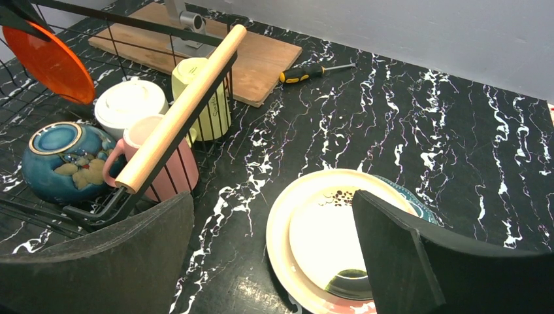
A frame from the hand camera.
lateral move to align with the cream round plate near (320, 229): Right 6.0 centimetres
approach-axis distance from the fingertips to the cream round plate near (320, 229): 8.9 centimetres
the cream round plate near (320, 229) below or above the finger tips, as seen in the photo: Below
